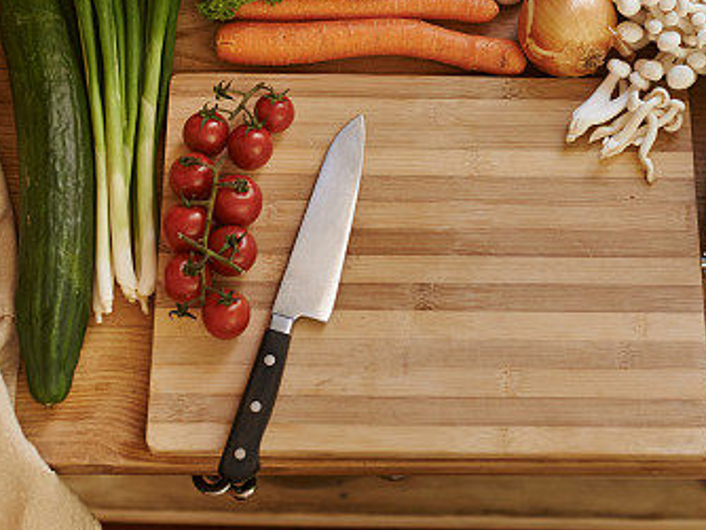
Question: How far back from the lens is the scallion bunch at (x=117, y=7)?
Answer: 126.7 centimeters

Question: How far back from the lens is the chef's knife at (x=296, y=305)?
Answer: 119.1 centimeters

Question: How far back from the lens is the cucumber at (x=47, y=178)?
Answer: 120.5 centimeters

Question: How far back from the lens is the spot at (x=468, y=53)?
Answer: 127.7 centimeters

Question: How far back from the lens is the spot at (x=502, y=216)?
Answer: 123.9 centimeters

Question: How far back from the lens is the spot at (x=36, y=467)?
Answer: 115.0 centimeters

